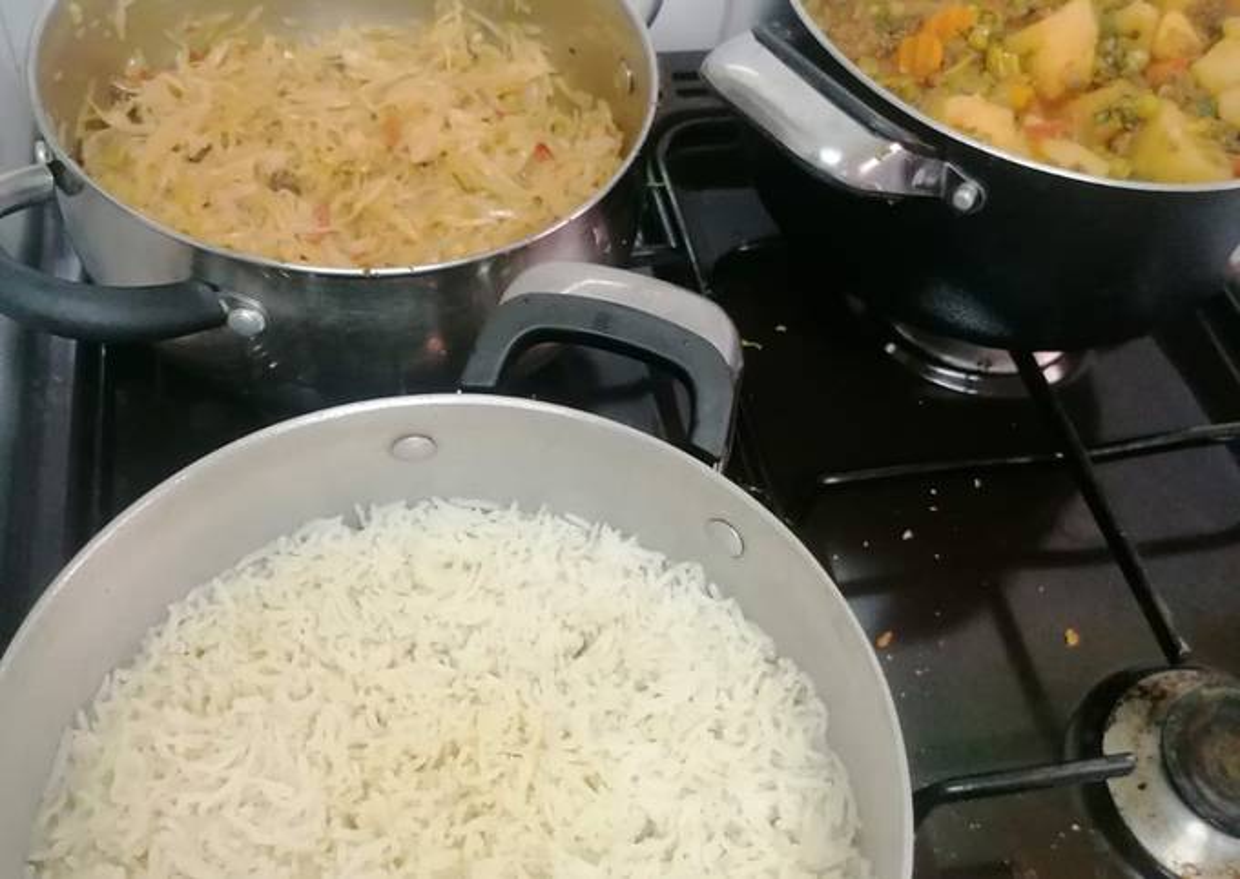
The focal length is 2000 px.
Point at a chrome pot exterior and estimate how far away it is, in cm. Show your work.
Position in the image: (336, 307)
Opposite edges: (95, 279), (626, 258)
Apparent span = sqrt((626 - 95)**2 + (279 - 258)**2) = 531 px
Real span ~ 18.6 cm
Depth = focal length * real span / apparent span = 2000 * 18.6 / 531 = 70.1 cm
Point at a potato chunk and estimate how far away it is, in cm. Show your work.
Position in the image: (983, 121)
Opposite edges: (945, 101), (1027, 144)
Apparent span = sqrt((1027 - 945)**2 + (144 - 101)**2) = 93 px
Real span ~ 3.3 cm
Depth = focal length * real span / apparent span = 2000 * 3.3 / 93 = 71.0 cm
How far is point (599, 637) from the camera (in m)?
0.693
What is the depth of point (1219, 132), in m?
0.724
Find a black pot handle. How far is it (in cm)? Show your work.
Position in the image: (622, 332)
Opposite edges: (502, 303), (739, 369)
Apparent span = sqrt((739 - 502)**2 + (369 - 303)**2) = 246 px
Real span ~ 8.2 cm
Depth = focal length * real span / apparent span = 2000 * 8.2 / 246 = 66.7 cm
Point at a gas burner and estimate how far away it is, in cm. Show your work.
Position in the image: (972, 363)
Opposite edges: (885, 349), (1073, 376)
Apparent span = sqrt((1073 - 885)**2 + (376 - 349)**2) = 190 px
Real span ~ 7.7 cm
Depth = focal length * real span / apparent span = 2000 * 7.7 / 190 = 81.1 cm
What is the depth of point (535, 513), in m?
0.721
